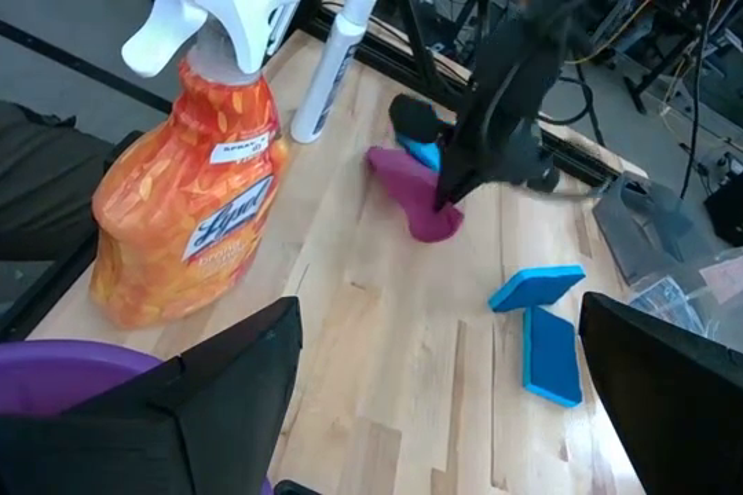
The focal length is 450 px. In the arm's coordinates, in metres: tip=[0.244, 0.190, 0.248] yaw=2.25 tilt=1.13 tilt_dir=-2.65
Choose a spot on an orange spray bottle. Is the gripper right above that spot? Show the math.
Orange spray bottle: at (185, 194)
Where the gripper would land: below the picture
Gap right in the picture: about -0.099 m
Gap up in the picture: about 0.130 m
Picture right, in the arm's axes = (cos(yaw), sin(yaw)) = (cos(2.25), sin(2.25)) = (-0.628, 0.778)
Picture up, in the arm's axes = (-sin(yaw), cos(yaw)) = (-0.778, -0.628)
Move = gap right * picture right + gap up * picture up = -0.099 * (-0.628, 0.778) + 0.130 * (-0.778, -0.628) = (-0.039, -0.159) m
Goal = tip + move = (0.244, 0.190) + (-0.039, -0.159) = (0.205, 0.031) m
Length of the move = sqrt((-0.039)^2 + (-0.159)^2) = 0.164 m
Lined up (within 0.02 m)? 0.164 >= 0.02, so no
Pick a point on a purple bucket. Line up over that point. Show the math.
Purple bucket: at (35, 377)
Where the gripper would land: below the picture
Gap right in the picture: about -0.121 m
Gap up in the picture: about 0.019 m
Picture right, in the arm's axes = (cos(yaw), sin(yaw)) = (cos(2.25), sin(2.25)) = (-0.628, 0.778)
Picture up, in the arm's axes = (-sin(yaw), cos(yaw)) = (-0.778, -0.628)
Move = gap right * picture right + gap up * picture up = -0.121 * (-0.628, 0.778) + 0.019 * (-0.778, -0.628) = (0.061, -0.106) m
Goal = tip + move = (0.244, 0.190) + (0.061, -0.106) = (0.305, 0.084) m
Length of the move = sqrt(0.061^2 + (-0.106)^2) = 0.122 m
Already lined up (within 0.02 m)? 0.122 >= 0.02, so no
